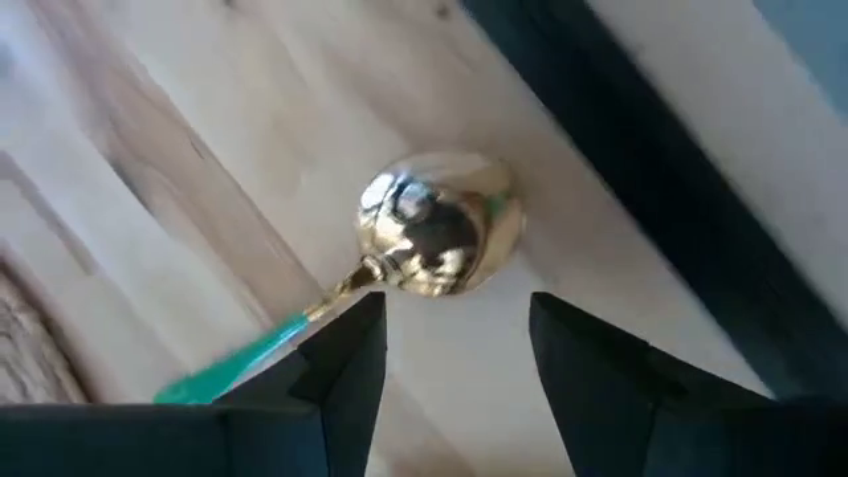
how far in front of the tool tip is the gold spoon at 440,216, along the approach roughly 0.2 in
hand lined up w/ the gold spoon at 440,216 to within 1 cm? no
